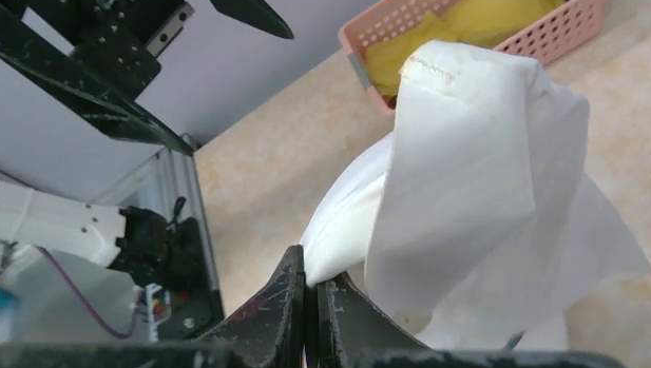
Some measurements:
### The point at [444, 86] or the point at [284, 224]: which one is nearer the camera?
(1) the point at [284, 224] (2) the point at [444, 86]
2

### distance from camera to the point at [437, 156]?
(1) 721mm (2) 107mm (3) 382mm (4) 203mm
2

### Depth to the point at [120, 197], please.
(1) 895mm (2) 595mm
1

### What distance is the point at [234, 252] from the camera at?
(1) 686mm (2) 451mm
1

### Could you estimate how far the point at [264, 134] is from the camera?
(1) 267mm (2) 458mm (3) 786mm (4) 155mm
3

